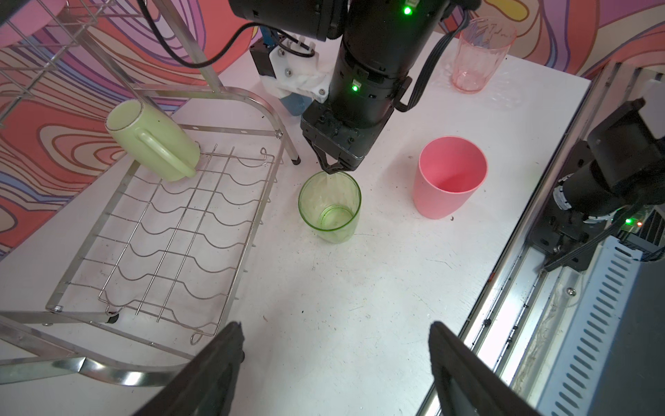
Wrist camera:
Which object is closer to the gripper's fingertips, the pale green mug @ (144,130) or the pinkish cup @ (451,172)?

pinkish cup

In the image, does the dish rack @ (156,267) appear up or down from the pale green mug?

down

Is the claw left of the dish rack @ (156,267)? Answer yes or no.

no

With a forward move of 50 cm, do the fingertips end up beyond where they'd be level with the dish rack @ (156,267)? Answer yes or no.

yes

